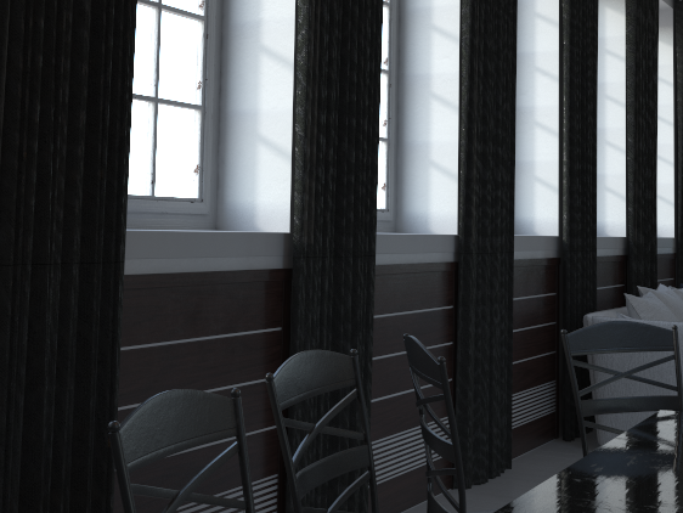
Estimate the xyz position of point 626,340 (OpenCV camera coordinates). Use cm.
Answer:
(93, 27, 361)

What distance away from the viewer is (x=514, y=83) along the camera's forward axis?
5754 millimetres

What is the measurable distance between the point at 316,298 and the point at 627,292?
15.0ft

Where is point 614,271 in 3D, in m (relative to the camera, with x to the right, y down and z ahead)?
(1.93, 0.10, 7.76)

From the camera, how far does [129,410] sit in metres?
3.26

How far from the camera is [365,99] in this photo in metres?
4.28

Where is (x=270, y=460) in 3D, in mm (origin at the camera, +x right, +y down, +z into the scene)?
(-255, 719, 3943)

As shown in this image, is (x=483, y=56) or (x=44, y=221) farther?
(x=483, y=56)

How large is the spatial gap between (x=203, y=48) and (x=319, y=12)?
1.52 feet

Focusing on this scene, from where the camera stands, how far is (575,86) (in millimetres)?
6582

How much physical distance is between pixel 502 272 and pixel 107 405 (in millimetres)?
3060

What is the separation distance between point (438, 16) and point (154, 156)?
83.4 inches

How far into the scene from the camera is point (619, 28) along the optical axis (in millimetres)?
8005

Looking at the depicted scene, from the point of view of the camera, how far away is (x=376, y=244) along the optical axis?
4595 millimetres

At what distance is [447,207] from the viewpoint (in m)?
5.37

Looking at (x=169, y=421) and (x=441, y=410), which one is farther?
(x=441, y=410)

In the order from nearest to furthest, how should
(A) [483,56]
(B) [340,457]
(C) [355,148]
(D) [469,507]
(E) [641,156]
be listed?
1. (B) [340,457]
2. (C) [355,148]
3. (D) [469,507]
4. (A) [483,56]
5. (E) [641,156]

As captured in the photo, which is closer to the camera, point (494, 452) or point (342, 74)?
point (342, 74)

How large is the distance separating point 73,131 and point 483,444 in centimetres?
320

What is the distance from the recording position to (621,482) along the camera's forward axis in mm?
2458

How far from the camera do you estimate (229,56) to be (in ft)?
13.6

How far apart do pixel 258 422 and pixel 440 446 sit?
118 cm

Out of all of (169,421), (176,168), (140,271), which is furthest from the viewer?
(176,168)
